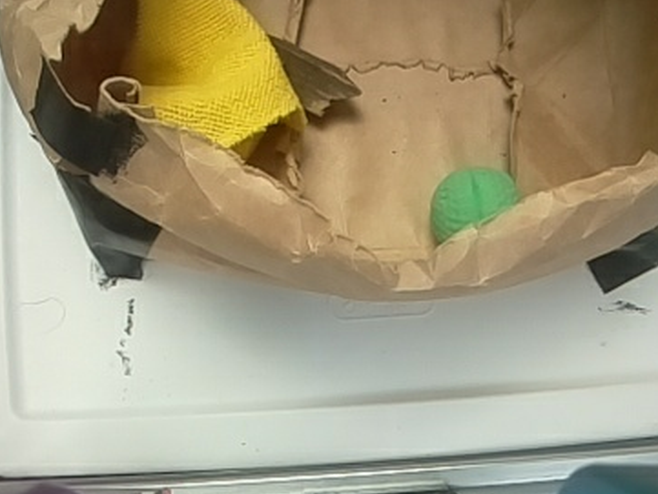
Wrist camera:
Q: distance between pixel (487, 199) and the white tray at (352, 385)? 104 millimeters.
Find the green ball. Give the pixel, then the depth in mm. (474, 201), 257 millimeters
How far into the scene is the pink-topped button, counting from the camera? I can't spot any pink-topped button.
